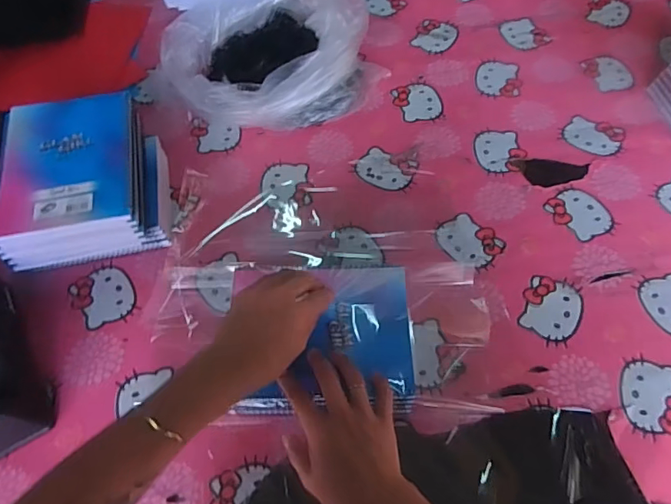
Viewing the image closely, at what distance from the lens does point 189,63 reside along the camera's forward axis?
0.77m

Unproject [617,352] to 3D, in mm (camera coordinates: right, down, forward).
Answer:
(332, 118, 591)

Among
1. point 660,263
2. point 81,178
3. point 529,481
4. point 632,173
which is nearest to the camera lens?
point 529,481

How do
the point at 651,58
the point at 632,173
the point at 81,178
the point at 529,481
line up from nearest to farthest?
the point at 529,481 → the point at 81,178 → the point at 632,173 → the point at 651,58

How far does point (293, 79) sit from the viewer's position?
698 millimetres

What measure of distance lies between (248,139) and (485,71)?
410 millimetres

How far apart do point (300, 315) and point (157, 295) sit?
26.9 cm

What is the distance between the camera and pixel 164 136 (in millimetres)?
765

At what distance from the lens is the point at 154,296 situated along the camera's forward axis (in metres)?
0.63

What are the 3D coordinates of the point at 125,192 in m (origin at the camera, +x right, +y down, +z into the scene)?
(-0.241, -0.069, 0.567)

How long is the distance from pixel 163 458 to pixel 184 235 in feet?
1.10

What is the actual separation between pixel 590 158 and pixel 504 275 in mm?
247

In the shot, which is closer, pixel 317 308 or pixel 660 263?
pixel 317 308

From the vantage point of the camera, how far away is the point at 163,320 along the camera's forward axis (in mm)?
613

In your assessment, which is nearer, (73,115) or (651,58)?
(73,115)

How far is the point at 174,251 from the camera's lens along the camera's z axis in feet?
2.12

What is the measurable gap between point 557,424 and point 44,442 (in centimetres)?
56.0

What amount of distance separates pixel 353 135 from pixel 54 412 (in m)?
0.53

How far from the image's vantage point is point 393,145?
74.7 cm

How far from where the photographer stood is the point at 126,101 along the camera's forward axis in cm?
63.9

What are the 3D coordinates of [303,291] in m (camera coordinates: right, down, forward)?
(-0.030, 0.035, 0.461)

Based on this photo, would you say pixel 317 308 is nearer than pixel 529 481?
Yes

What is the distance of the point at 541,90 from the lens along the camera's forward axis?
0.80 m
